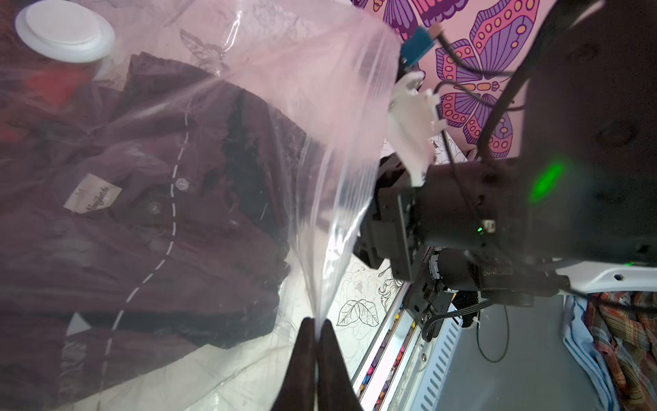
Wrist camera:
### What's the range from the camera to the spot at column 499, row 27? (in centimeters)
40.0 cm.

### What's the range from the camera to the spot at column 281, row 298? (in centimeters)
26.5 cm.

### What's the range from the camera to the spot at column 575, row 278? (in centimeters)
23.4 cm.

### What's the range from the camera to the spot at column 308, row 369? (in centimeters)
6.7 cm.

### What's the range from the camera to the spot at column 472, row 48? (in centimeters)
44.1 cm.

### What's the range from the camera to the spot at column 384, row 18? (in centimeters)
51.1 cm.

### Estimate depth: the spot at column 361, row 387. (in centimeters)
28.7 cm.

